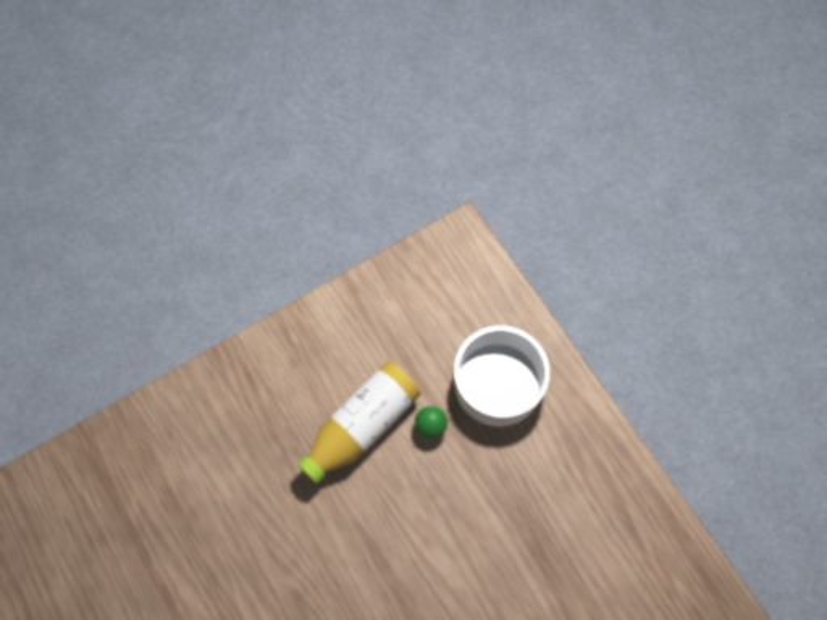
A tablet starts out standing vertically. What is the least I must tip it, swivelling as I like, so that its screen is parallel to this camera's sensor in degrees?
69°
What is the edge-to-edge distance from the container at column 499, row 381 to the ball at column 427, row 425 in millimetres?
22 mm
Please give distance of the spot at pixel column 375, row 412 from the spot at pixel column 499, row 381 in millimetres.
154 mm
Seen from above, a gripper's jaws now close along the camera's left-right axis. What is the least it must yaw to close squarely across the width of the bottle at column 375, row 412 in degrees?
43°
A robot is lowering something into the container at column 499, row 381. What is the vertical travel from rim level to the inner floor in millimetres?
47 mm
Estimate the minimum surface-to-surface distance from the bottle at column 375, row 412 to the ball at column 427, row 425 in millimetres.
11 mm
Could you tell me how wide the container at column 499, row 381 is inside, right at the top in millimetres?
96 mm
